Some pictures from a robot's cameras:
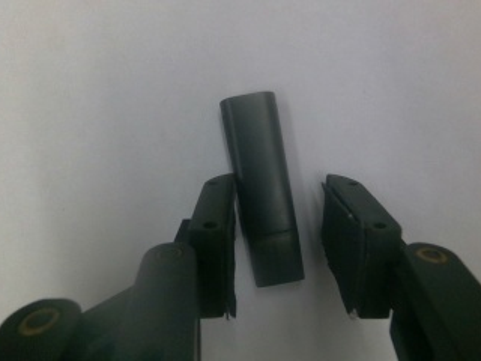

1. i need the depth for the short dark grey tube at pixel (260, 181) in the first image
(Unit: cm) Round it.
9
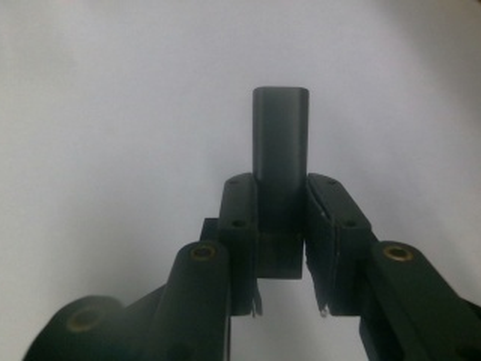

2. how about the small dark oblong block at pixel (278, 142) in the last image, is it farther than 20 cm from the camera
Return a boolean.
false
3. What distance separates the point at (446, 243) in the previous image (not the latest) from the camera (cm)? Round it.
11
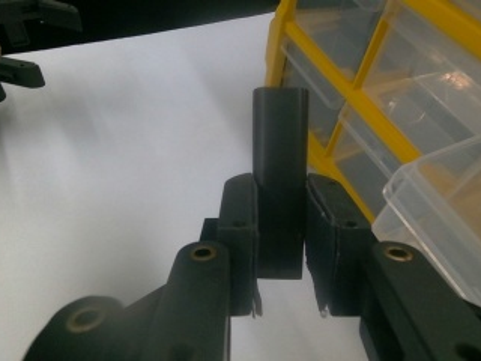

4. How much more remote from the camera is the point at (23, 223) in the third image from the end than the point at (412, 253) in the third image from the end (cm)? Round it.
5
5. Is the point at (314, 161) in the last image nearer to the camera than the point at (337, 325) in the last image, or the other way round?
point at (337, 325) in the last image
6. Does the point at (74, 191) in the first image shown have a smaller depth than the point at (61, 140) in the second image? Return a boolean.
true
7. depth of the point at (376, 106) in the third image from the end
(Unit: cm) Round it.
11
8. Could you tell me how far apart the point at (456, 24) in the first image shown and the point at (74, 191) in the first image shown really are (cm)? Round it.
15
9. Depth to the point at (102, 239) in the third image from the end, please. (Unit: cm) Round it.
11
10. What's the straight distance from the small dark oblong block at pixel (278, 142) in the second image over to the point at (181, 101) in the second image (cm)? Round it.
13
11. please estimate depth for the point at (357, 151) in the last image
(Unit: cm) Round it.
31
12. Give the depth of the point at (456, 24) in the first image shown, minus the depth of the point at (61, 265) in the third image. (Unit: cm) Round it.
-19
